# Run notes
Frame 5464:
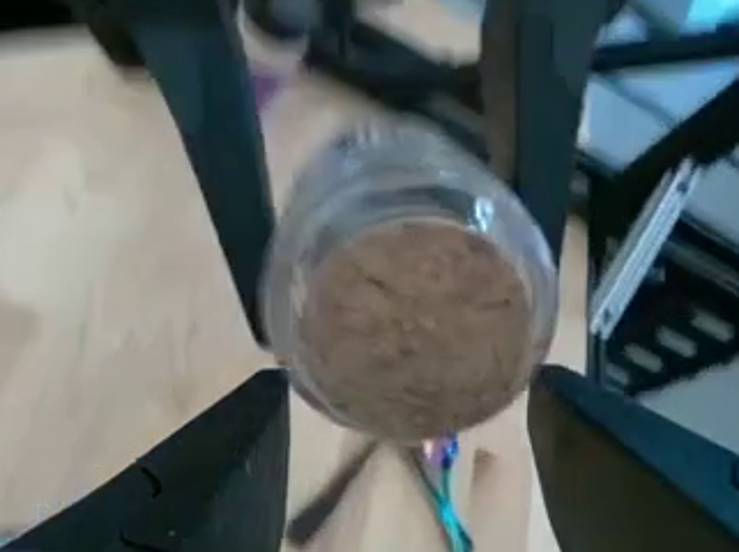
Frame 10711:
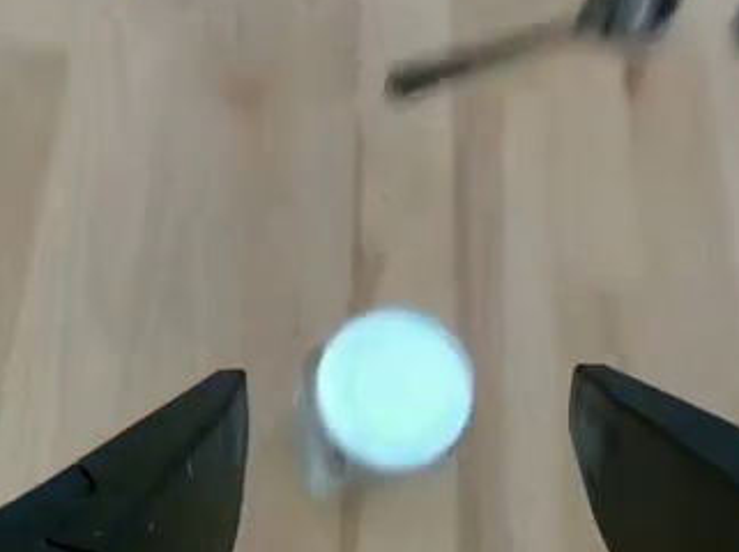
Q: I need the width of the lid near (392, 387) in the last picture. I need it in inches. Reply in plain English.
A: About 1.8 in.
